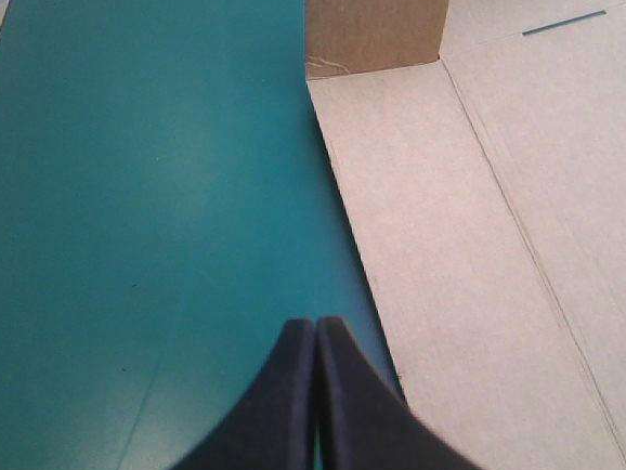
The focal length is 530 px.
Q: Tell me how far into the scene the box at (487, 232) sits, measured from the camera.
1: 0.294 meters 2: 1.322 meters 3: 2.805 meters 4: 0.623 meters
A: 1: 0.294 meters
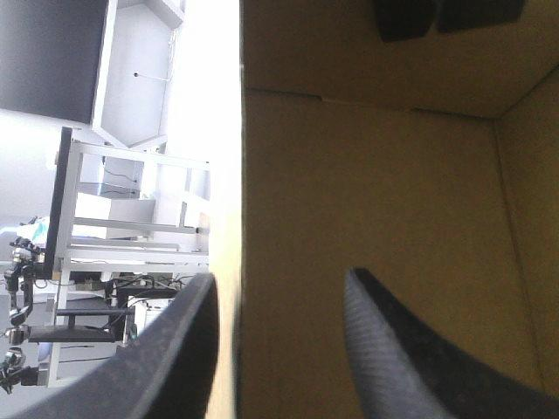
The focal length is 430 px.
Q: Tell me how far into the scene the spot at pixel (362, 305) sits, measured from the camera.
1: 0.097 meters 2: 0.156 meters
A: 1: 0.097 meters
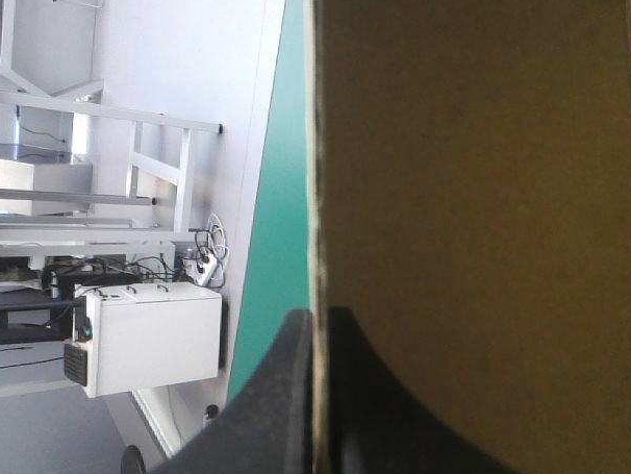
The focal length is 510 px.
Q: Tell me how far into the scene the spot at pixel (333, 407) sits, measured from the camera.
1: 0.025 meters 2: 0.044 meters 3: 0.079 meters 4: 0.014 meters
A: 3: 0.079 meters
